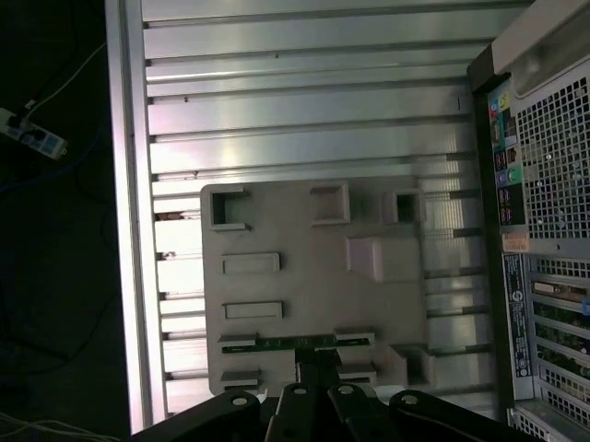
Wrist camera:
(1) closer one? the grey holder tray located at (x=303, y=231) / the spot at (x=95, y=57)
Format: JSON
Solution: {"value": "grey holder tray located at (x=303, y=231)"}
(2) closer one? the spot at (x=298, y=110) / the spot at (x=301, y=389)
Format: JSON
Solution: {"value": "spot at (x=301, y=389)"}
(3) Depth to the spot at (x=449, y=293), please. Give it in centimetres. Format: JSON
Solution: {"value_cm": 37.0}
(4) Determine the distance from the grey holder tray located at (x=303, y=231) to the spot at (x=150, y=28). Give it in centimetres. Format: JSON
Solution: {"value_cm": 26.4}
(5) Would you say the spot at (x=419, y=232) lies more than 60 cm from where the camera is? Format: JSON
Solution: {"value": false}
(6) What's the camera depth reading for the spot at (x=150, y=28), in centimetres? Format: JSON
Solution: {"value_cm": 37.3}
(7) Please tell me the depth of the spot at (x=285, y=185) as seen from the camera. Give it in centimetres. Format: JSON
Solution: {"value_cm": 36.2}
